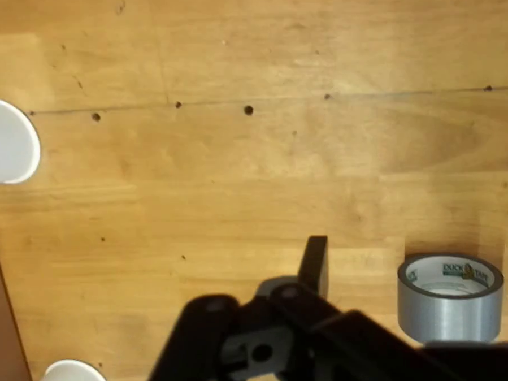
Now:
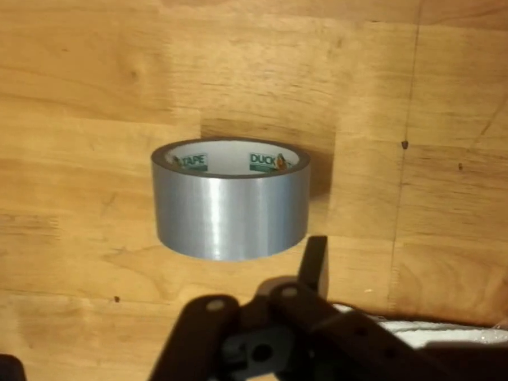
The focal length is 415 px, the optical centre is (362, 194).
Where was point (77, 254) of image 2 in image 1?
hidden
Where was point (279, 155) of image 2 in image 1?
[467, 264]
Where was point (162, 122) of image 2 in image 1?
[377, 247]
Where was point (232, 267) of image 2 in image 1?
hidden
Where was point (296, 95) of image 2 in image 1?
[474, 222]
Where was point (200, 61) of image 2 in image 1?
[406, 206]
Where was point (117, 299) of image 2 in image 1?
hidden
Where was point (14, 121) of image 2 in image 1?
[275, 255]
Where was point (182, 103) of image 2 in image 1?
[392, 233]
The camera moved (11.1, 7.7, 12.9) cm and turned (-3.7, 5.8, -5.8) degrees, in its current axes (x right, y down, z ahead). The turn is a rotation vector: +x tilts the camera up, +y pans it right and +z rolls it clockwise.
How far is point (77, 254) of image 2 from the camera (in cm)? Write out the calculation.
Match in image 1: hidden, so can't triangulate
Depth by eye ~ 33.4 cm
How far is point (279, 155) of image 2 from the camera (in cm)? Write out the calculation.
Match in image 1: (467, 264)
Lens distortion: small
Without the rotation = (467, 264) rotated by (3.7, -5.8, 5.8) degrees = (417, 243)
Disparity in x = 417 - 279 = 138 px
Pixels from centre = 417 - 362 = 55 px
Depth = (focal length * move right - pixels from centre * move ahead) / disparity = (415 * 11.1 - 55 * 12.9) / 138 = (4606.5 - 709.5) / 138 = 3897 / 138 = 28.2 cm
